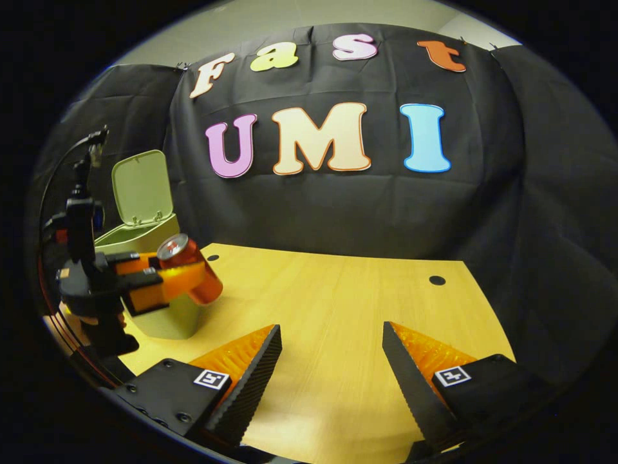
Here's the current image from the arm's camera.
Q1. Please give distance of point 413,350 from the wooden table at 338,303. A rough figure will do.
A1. 45 centimetres

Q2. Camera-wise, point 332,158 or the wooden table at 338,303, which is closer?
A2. The wooden table at 338,303

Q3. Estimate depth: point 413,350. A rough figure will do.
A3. 9 centimetres

